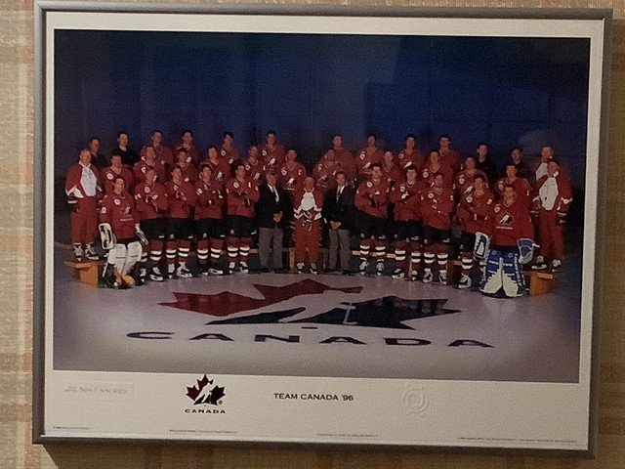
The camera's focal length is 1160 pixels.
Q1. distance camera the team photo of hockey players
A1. 100.7 centimeters

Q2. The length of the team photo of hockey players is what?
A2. 46.0 centimeters

